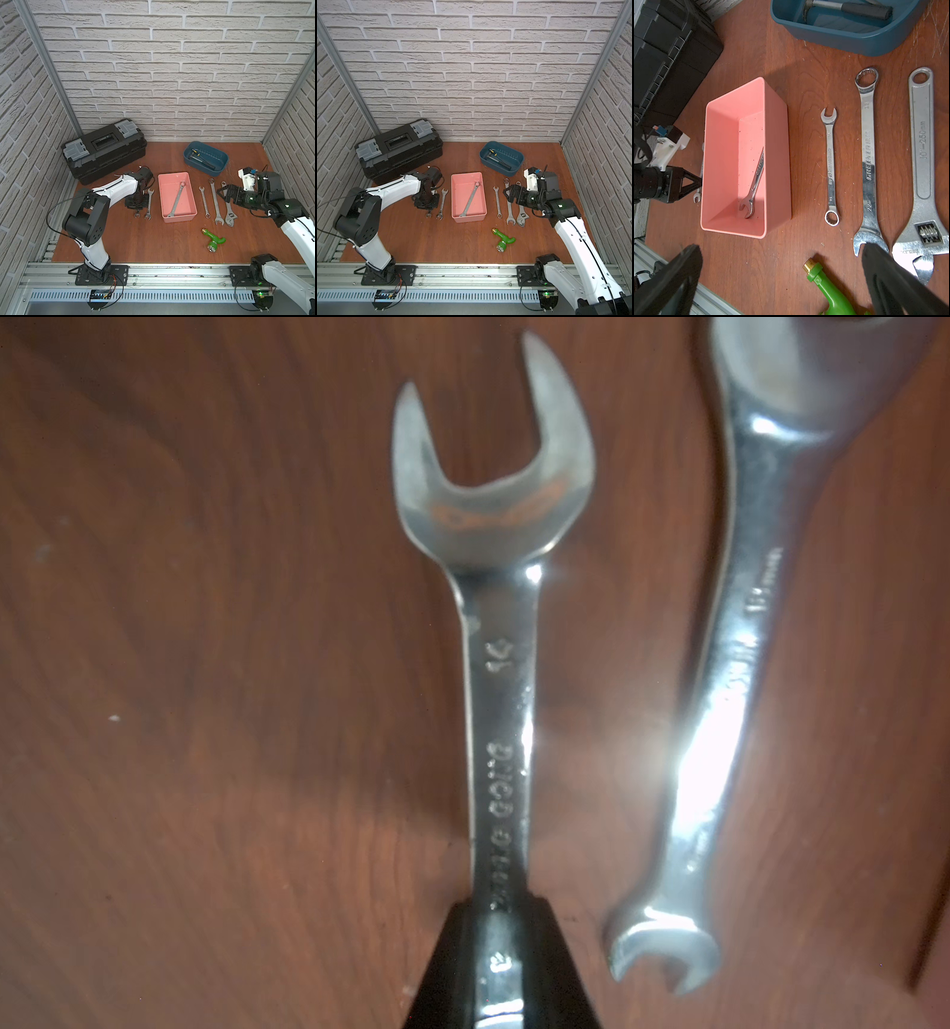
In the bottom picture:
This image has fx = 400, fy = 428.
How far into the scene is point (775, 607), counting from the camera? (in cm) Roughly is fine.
8 cm

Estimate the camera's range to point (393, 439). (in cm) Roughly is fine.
8 cm

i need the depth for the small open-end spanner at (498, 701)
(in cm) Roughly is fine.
9 cm

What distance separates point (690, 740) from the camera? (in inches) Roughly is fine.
4 in

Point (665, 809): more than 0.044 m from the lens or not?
yes

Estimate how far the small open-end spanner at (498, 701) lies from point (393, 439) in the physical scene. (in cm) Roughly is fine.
5 cm

